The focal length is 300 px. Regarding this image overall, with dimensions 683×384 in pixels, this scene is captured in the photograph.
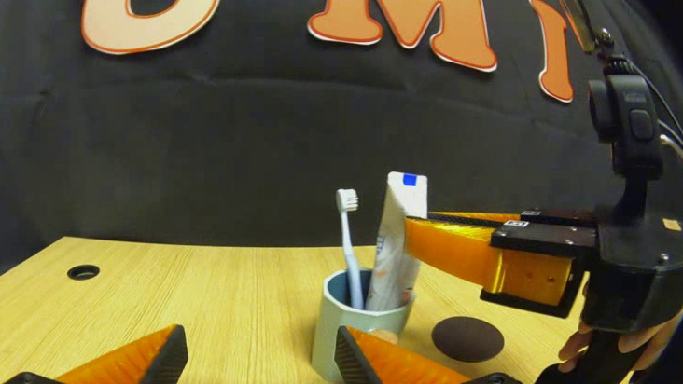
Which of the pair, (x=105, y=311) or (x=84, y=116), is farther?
(x=84, y=116)

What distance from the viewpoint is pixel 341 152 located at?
0.521m

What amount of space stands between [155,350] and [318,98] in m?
0.464

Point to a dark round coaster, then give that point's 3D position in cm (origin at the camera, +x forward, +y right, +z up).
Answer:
(467, 338), at (31.7, 17.6, -20.4)

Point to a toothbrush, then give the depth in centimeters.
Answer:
(354, 281), 24.8 centimeters

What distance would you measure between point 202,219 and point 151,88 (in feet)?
0.949

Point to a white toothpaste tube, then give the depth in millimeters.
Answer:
[397,240], 228 millimeters

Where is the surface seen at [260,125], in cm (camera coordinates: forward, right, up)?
(46.9, -13.0, 12.7)

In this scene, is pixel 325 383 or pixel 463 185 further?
pixel 463 185

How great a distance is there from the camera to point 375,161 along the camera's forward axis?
1.780 ft

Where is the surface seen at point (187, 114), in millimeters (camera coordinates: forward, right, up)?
(430, -248, 151)

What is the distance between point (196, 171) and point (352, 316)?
39.3 cm

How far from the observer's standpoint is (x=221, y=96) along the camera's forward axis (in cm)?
43.5

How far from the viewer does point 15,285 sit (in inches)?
9.09

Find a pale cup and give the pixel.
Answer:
[331, 324]

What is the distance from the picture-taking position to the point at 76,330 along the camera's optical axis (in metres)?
0.212

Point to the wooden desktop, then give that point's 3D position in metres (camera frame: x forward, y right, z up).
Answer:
[189,296], at (0.350, -0.203, -0.168)

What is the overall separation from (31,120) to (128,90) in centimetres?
25.0

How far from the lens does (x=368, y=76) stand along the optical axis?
483mm

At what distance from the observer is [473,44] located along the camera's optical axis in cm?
49.9

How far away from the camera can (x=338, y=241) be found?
0.589 metres
